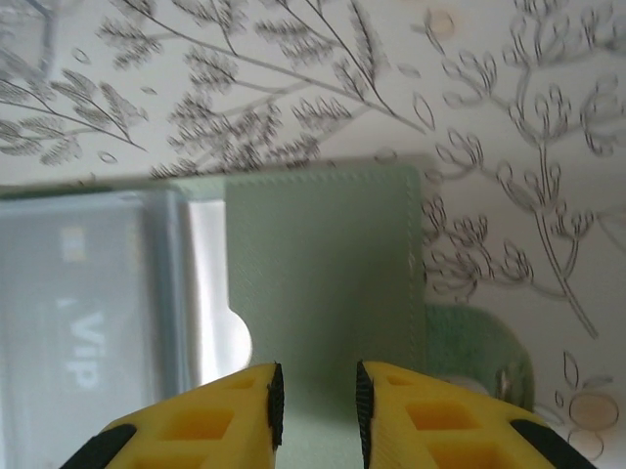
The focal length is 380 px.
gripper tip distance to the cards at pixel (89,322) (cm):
8.3
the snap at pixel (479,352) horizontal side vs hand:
right
